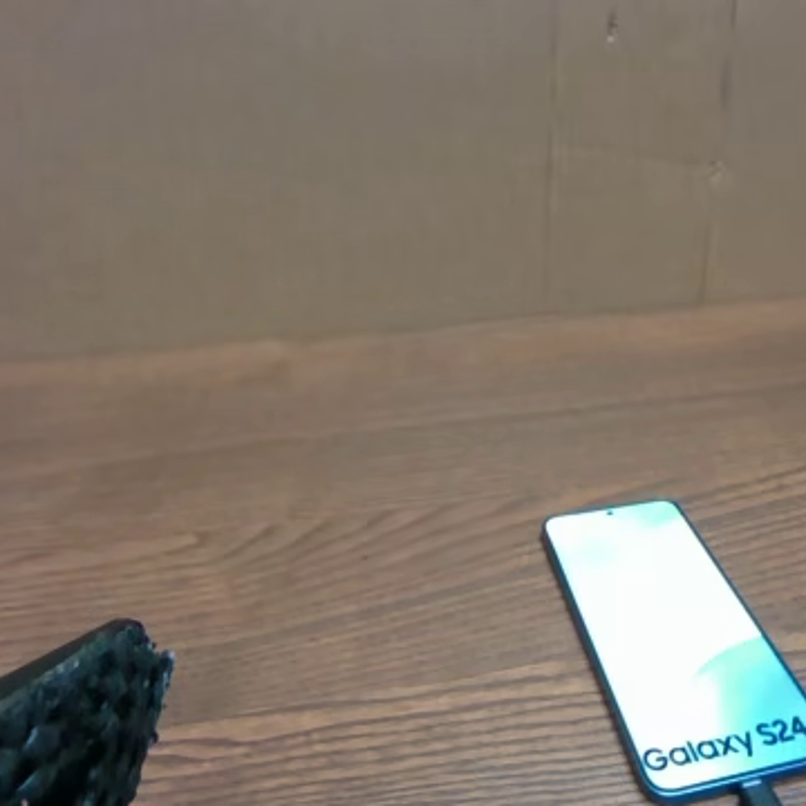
Operator: Ignoring left-right and up-down, how far ahead of the fingers along the approach axis is the phone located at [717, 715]?
Robot: Roughly 12.5 centimetres ahead of the tips.
Operator: Relative to the gripper's current aim, how far over and up or down is the phone?
Robot: The move is 7.9 centimetres right and 15.5 centimetres down.
